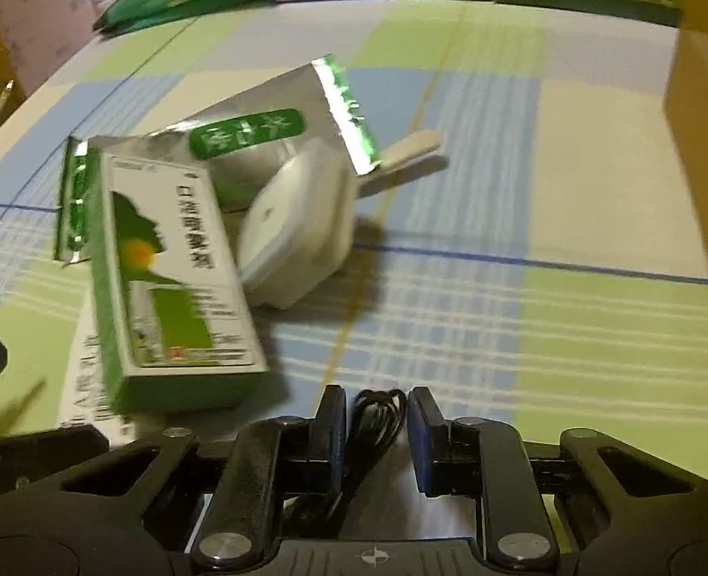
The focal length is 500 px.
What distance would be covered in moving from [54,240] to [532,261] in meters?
0.28

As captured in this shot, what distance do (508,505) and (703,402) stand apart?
0.16 metres

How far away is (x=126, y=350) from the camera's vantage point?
6.34 inches

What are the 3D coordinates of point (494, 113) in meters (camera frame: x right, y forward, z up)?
(0.089, 0.303, 0.111)

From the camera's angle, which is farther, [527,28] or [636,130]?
[527,28]

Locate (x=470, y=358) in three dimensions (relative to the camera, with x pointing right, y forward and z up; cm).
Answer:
(4.7, 20.3, -2.9)

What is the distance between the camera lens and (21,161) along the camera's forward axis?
361 mm

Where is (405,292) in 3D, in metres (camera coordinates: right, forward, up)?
(0.023, 0.228, -0.002)

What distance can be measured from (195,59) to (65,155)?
0.18 meters

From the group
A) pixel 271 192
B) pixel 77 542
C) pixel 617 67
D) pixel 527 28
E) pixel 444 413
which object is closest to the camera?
pixel 77 542

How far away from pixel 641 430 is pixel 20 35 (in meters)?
1.25

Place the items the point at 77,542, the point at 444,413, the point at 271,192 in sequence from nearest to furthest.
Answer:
1. the point at 77,542
2. the point at 444,413
3. the point at 271,192

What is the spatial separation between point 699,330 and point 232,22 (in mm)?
479

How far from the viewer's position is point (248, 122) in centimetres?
25.4

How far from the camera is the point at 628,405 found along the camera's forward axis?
0.18 m

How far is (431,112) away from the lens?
31.1 centimetres

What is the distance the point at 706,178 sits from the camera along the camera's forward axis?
215mm

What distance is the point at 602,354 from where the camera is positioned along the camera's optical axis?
19.4 cm

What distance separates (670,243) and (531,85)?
6.19 inches

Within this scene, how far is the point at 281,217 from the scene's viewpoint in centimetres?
20.3

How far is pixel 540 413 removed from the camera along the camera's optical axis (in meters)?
0.18

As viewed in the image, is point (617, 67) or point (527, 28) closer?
point (617, 67)

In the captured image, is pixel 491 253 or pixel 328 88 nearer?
pixel 491 253
